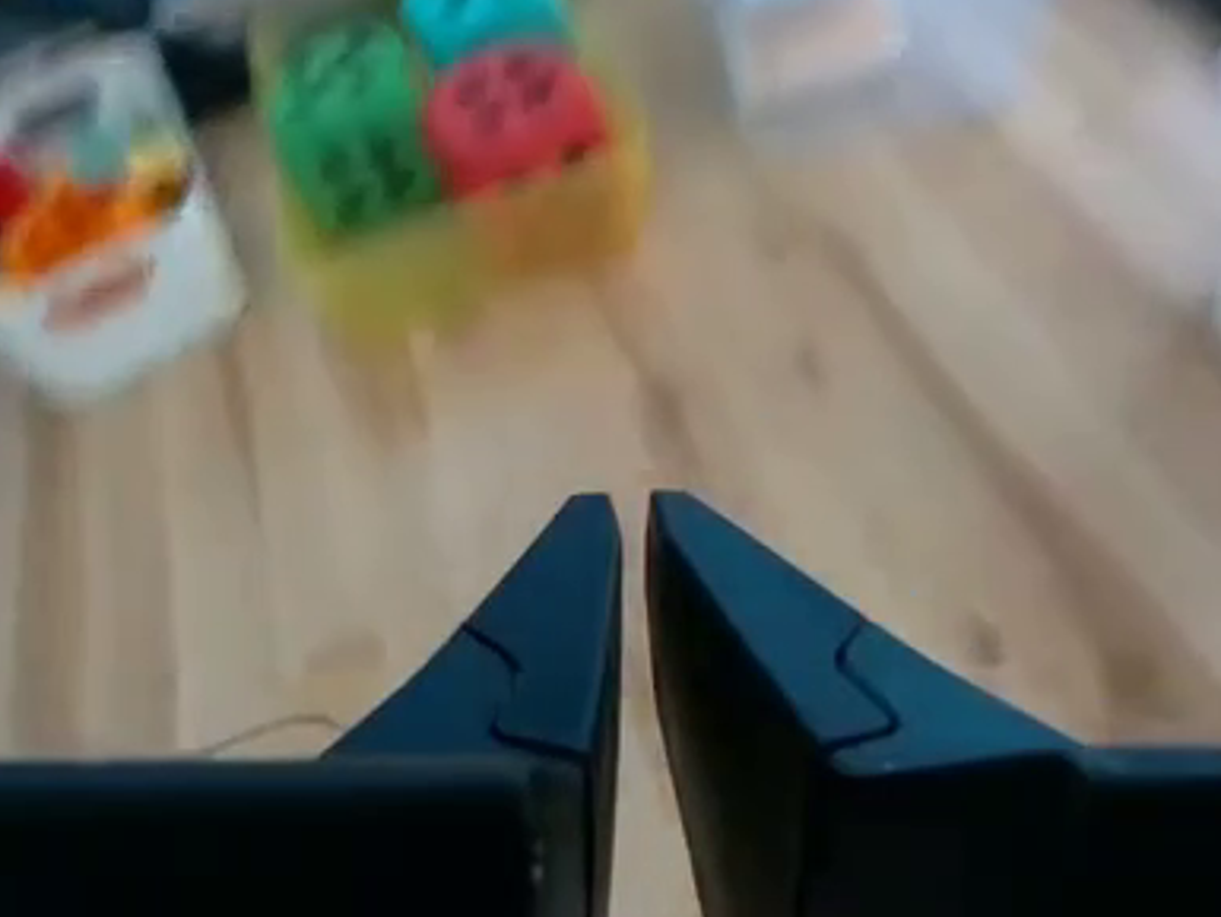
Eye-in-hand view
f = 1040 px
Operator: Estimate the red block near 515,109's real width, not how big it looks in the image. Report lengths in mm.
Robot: Something like 83 mm.
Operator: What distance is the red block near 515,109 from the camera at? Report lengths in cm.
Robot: I'd estimate 49.1 cm.
